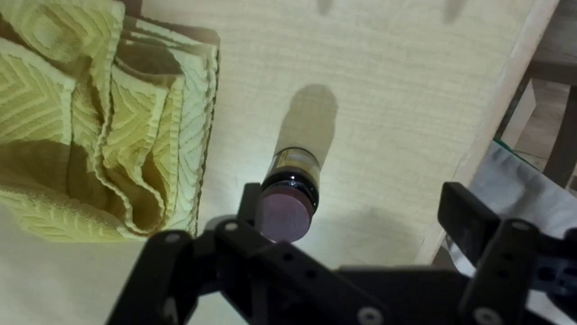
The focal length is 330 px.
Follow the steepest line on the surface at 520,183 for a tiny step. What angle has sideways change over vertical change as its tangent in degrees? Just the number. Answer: 0
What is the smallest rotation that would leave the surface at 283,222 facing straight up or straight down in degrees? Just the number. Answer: 4
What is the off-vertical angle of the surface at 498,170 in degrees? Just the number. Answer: 15
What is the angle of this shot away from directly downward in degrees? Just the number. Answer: 21
